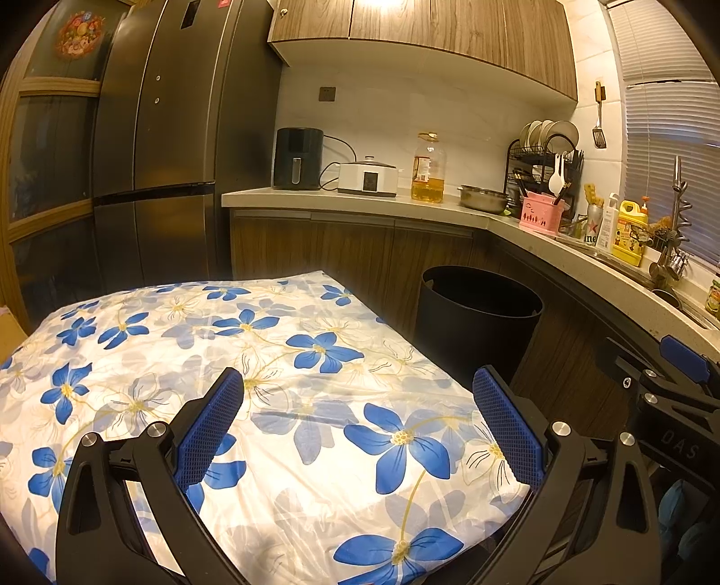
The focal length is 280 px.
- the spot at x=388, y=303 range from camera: 1074 mm.
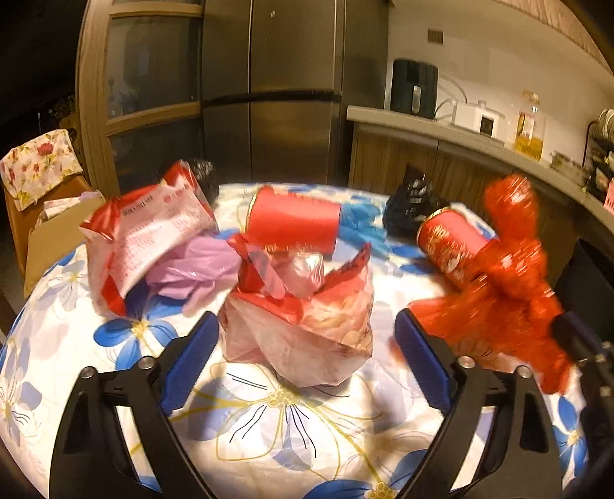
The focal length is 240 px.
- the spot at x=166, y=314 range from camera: 160 mm.
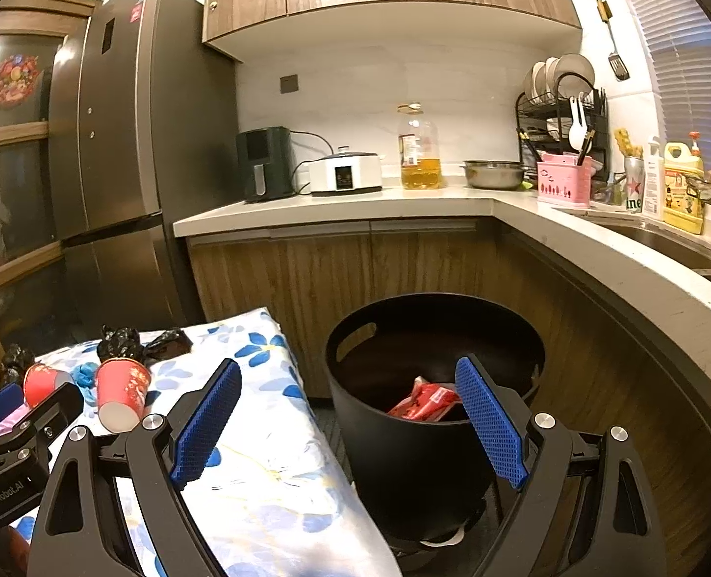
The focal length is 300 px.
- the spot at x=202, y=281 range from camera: 937 mm.
